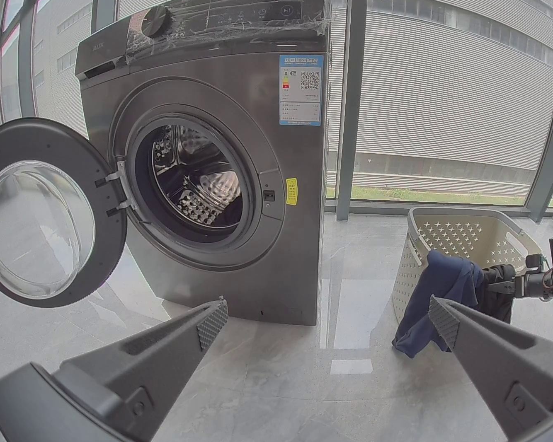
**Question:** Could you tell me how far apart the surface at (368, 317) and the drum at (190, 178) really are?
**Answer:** 31.0 inches

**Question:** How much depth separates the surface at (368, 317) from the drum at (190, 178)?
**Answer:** 5.2 inches

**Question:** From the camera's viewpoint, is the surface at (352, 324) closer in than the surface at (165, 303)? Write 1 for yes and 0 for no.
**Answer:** 1

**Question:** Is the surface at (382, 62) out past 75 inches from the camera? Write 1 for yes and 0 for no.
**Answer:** 0

